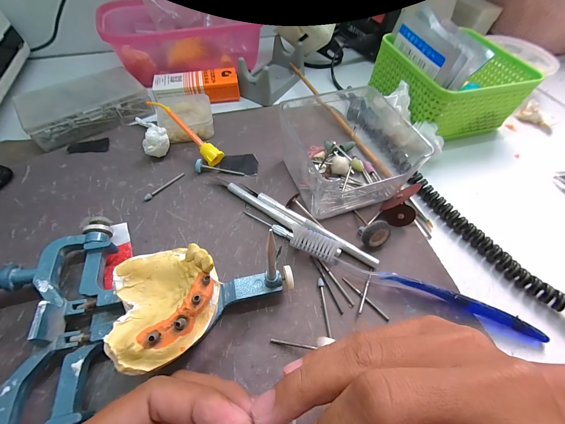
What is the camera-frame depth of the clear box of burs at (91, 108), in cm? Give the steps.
Opposite edges: (21, 127), (144, 87)
True span parallel to the image plane ~ 14.2 cm
Apparent span = sqrt((144 - 21)**2 + (127 - 87)**2) = 129 px
Focal length ~ 250 px
Depth = focal length * true span / apparent span = 250 * 14.2 / 129 = 27.5 cm
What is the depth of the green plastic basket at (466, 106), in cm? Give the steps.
Opposite edges: (382, 37), (508, 117)
True span parallel to the image plane ~ 17.9 cm
Apparent span = sqrt((508 - 382)**2 + (117 - 37)**2) = 149 px
Depth = focal length * true span / apparent span = 250 * 17.9 / 149 = 30.0 cm
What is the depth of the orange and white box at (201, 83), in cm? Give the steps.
Opposite edges: (152, 91), (238, 84)
True span parallel to the image plane ~ 10.6 cm
Apparent span = sqrt((238 - 152)**2 + (91 - 84)**2) = 86 px
Depth = focal length * true span / apparent span = 250 * 10.6 / 86 = 30.8 cm
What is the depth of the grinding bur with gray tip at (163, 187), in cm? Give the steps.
Opposite edges: (143, 200), (184, 175)
True span parallel to the image plane ~ 4.5 cm
Apparent span = sqrt((184 - 143)**2 + (200 - 175)**2) = 48 px
Depth = focal length * true span / apparent span = 250 * 4.5 / 48 = 23.4 cm
